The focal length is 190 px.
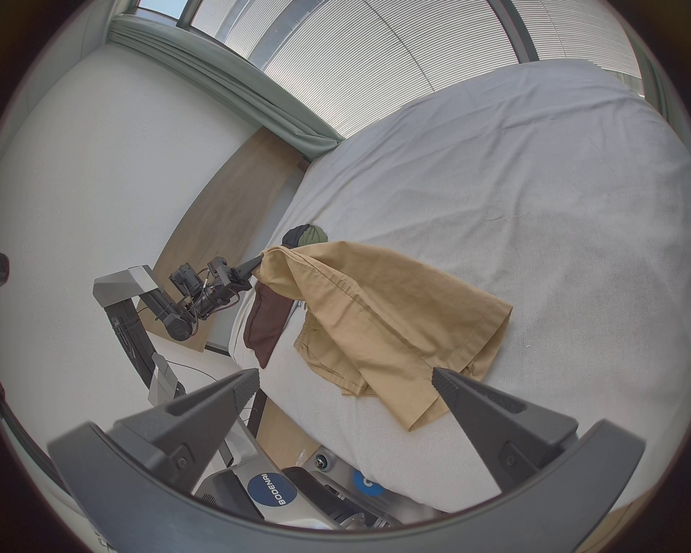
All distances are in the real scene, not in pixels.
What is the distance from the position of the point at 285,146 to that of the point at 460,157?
1.29 m

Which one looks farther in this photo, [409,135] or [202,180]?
[202,180]

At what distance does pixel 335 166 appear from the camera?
0.91m

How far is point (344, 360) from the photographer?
341 millimetres

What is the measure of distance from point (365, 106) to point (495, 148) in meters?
1.00

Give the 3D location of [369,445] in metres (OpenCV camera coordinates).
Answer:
(0.040, 0.275, 0.238)

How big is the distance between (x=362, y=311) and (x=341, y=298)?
1.74 inches

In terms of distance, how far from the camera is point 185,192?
78.6 cm

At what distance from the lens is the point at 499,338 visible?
182 millimetres

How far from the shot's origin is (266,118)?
955mm

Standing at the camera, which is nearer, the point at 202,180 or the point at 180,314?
the point at 180,314

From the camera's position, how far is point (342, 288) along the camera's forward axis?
0.33 m

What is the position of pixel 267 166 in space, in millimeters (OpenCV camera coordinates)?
(-523, -742, 1100)

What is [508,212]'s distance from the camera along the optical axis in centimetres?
24.5

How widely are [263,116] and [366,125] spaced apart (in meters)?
0.69

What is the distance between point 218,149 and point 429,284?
1.42 m

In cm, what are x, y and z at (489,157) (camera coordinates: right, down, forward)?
(32.6, -26.6, 30.8)

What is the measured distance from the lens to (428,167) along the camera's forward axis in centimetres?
43.1

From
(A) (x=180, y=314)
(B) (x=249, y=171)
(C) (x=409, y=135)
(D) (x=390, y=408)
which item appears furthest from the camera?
(B) (x=249, y=171)

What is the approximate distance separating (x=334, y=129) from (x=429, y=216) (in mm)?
1187

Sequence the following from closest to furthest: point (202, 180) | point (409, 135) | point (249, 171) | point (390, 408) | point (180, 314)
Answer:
point (390, 408) < point (180, 314) < point (409, 135) < point (202, 180) < point (249, 171)

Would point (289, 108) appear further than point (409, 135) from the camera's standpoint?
Yes

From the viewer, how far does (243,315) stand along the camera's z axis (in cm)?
81.4
